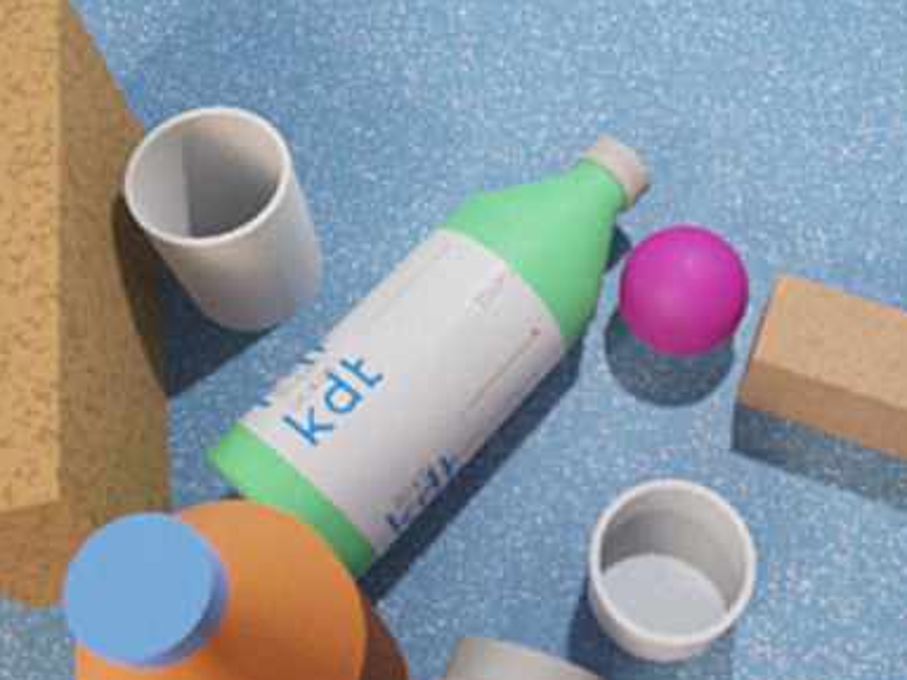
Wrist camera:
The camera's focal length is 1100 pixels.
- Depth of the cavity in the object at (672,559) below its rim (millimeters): 30
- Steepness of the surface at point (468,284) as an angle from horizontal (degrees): 3
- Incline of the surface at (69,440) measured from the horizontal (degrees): 89
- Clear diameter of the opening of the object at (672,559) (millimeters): 52
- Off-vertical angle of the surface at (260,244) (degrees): 1
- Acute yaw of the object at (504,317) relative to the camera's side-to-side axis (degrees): 48
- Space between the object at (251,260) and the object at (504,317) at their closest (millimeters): 35
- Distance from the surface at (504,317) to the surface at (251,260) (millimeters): 99
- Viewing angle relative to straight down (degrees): 25
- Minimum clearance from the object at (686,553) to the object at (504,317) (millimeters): 53
